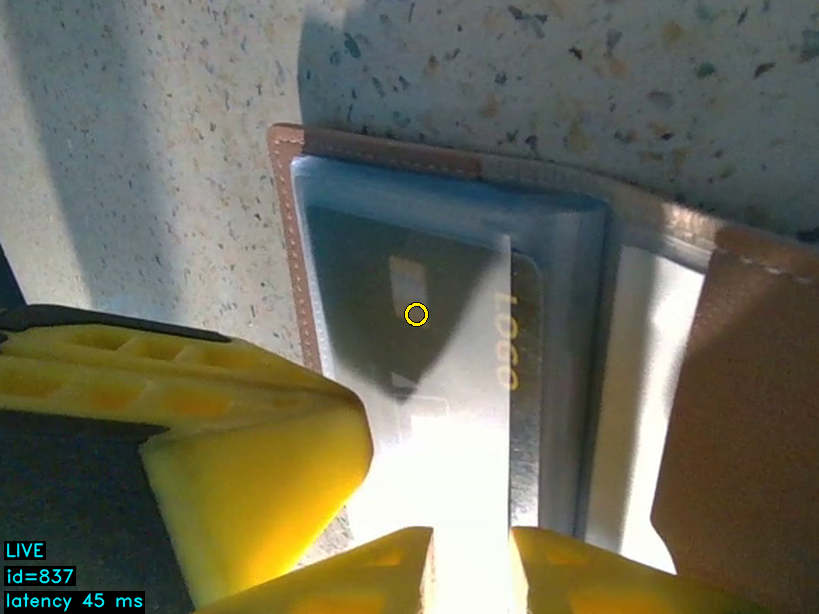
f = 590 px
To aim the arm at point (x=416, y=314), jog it 0.9cm left and 3.2cm up.
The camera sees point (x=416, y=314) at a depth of 9.8cm.
